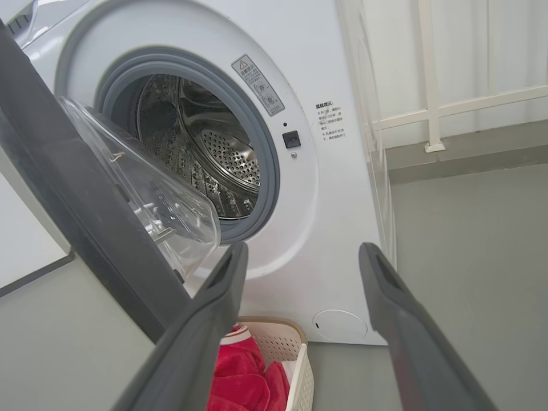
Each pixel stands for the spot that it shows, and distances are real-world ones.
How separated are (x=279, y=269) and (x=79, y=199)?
14.25 inches

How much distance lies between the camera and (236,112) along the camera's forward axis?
14.93 inches

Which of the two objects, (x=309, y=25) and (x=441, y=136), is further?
(x=441, y=136)

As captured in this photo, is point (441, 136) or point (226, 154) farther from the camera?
point (441, 136)

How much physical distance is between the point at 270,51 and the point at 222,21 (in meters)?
0.064

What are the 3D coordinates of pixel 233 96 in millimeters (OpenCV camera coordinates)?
(-53, -142, 370)

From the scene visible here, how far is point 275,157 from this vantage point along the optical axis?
40.6 cm

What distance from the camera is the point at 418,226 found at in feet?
2.624

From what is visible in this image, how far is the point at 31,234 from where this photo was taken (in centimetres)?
140.5

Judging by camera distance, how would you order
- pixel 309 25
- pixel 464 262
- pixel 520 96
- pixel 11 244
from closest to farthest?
pixel 309 25
pixel 464 262
pixel 520 96
pixel 11 244

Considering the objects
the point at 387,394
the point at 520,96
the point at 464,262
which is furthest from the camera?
the point at 520,96

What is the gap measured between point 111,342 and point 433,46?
132.3cm

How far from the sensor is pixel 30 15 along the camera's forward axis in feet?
1.239

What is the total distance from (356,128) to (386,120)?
0.781m

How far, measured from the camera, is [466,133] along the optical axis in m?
1.051

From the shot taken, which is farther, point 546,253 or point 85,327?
point 85,327

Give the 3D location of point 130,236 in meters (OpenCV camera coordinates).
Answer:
(-0.100, 0.022, 0.202)

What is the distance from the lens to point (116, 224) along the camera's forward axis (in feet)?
0.643

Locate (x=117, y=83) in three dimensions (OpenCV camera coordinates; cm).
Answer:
(-21.3, -16.7, 39.3)

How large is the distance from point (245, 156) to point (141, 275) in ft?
1.929

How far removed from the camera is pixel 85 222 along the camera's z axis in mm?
182

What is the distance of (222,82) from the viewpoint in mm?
362

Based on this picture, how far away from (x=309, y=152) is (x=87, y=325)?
1.004 meters
